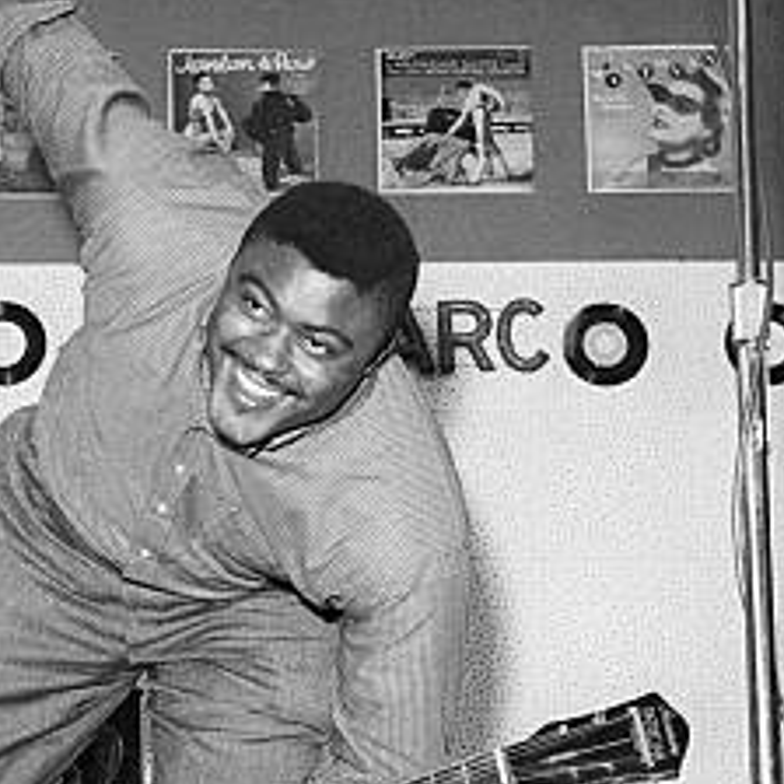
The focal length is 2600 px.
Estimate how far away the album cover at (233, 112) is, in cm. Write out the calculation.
Edge pixels: (171, 120), (318, 120)
Real size ≈ 29.5 cm
Size in pixels = 318 - 171 = 147 px
Distance = focal length × real size / size in pixels = 2600 × 29.5 / 147 = 521.8 cm
